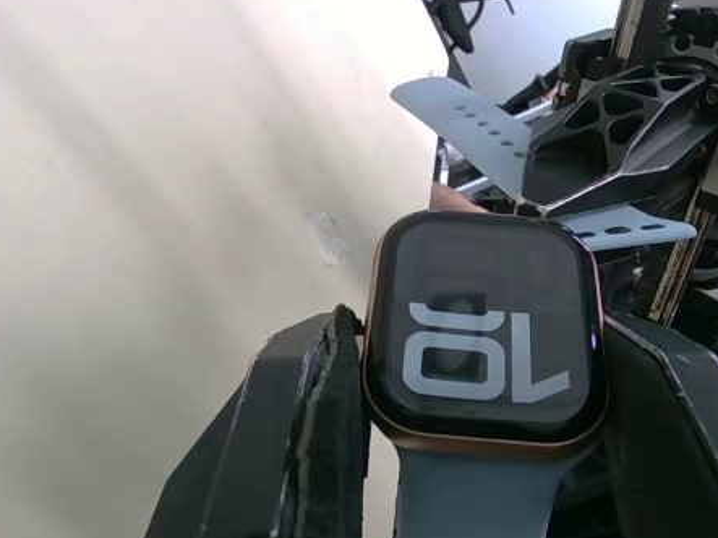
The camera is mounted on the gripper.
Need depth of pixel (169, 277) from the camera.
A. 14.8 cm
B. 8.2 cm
A
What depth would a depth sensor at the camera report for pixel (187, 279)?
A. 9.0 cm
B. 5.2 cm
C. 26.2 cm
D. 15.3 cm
D
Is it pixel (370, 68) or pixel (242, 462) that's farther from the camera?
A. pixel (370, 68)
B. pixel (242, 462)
A
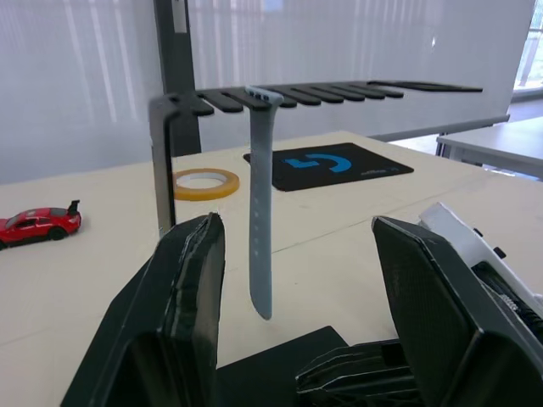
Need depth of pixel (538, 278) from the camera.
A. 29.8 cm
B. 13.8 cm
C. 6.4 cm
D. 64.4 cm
A
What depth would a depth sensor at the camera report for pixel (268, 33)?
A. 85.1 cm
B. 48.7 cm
A
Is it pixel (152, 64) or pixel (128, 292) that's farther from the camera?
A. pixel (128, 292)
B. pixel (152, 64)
B
